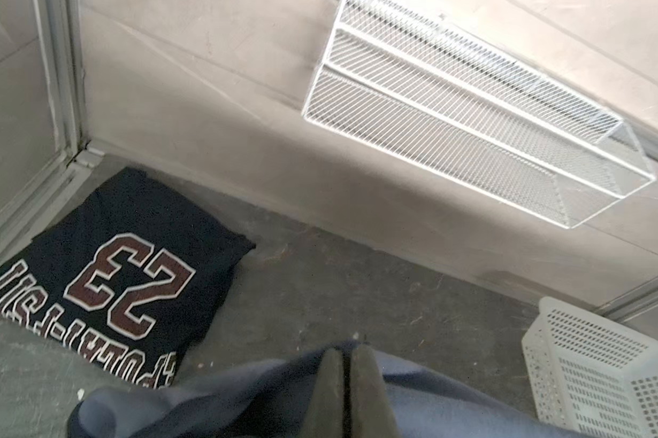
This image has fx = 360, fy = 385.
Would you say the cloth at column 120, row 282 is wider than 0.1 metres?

yes

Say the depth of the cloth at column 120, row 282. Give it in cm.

48.3 centimetres

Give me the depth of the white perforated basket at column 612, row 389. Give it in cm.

74.9 centimetres

